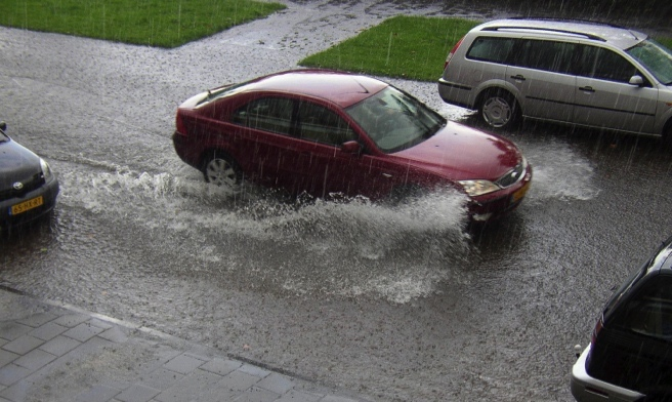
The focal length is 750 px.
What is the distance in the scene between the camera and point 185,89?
14.8m

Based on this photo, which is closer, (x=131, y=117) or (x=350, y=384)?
(x=350, y=384)

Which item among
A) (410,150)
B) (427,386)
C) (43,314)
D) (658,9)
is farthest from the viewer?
(658,9)

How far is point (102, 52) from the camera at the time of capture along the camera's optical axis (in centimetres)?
1758

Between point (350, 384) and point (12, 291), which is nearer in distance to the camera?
point (350, 384)

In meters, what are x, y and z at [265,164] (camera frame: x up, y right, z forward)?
(0.47, -0.90, 9.63)

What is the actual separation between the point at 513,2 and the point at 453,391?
17.1 metres

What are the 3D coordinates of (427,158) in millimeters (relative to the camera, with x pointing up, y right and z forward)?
(497, 1071, 8734)

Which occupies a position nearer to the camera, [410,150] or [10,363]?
[10,363]

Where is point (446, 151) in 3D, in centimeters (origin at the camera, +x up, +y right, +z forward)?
(59, 131, 892)

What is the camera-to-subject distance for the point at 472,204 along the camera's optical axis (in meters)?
8.32

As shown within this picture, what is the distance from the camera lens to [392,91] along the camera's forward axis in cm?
1002

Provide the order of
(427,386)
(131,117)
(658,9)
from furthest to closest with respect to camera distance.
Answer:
(658,9), (131,117), (427,386)

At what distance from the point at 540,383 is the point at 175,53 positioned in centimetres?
1342

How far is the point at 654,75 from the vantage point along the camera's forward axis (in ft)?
36.7

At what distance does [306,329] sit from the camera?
23.4ft

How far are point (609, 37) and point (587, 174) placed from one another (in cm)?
259

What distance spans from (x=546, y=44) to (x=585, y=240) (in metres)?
4.54

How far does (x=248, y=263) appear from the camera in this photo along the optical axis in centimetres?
845

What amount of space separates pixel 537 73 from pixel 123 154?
22.0 feet

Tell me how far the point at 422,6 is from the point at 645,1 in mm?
5970

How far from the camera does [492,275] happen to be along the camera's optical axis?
8.02 meters

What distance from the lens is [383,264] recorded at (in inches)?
326
